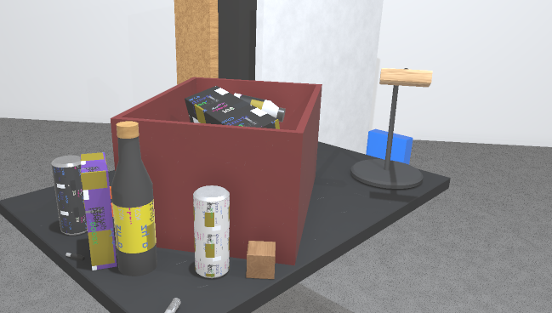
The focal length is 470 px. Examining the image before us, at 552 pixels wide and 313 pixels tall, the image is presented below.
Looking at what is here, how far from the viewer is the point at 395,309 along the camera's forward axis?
1.747m

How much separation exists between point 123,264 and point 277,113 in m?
0.472

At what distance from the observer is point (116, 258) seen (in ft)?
2.337

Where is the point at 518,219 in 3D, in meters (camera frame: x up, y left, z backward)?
(-0.333, -1.268, -2.521)

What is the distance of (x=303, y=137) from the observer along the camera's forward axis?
685mm

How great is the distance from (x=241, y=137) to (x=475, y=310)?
1464 mm

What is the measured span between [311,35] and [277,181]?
1435 millimetres

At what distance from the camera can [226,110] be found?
839mm

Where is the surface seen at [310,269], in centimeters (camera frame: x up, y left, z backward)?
(-18.5, -5.7, -76.9)

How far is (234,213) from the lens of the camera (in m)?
0.735

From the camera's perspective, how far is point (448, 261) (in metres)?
2.088

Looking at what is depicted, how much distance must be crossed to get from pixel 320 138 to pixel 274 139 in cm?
159.3

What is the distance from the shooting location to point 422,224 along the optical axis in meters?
2.424

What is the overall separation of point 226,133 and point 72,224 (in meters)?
0.336

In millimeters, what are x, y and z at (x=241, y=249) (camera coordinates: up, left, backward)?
(-151, 55, -753)

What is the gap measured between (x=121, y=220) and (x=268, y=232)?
0.225 m

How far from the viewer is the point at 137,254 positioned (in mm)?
685

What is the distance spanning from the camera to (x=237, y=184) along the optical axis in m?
0.717
